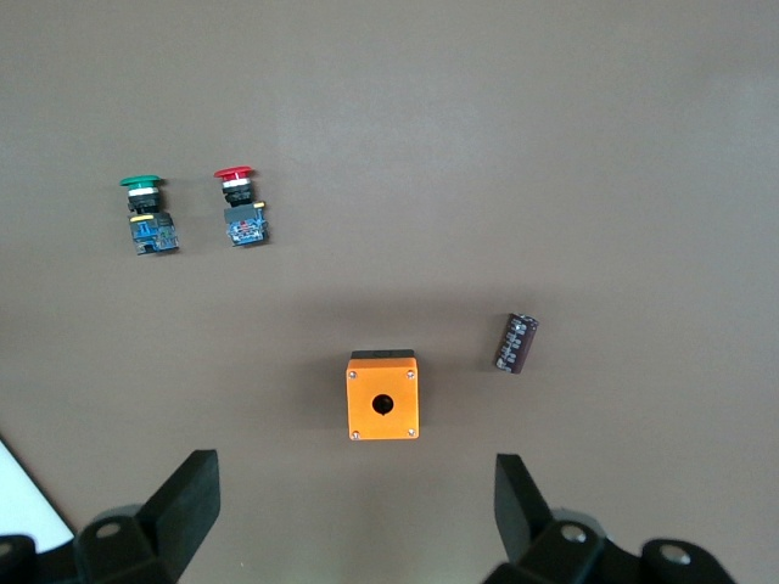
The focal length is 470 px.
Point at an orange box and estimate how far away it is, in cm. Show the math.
Location: (382, 377)
Endpoints: (381, 350), (383, 438)
Size in the image = sqrt((383 - 381)^2 + (438 - 350)^2) = 88 px
Actual size: about 9.3 cm
Distance = focal length * actual size / size in the image = 470 * 9.3 / 88 = 49.7 cm
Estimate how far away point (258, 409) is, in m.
0.549
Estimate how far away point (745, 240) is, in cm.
51.2
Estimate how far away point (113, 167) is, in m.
0.495
